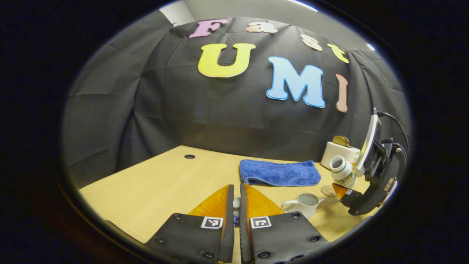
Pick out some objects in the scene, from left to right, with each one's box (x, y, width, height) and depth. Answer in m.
1. yellow letter U: [198, 43, 57, 34]; 0.607 m
2. blue towel: [240, 160, 81, 26]; 0.429 m
3. blue letter M: [266, 56, 59, 52]; 0.577 m
4. white mug: [281, 193, 44, 26]; 0.202 m

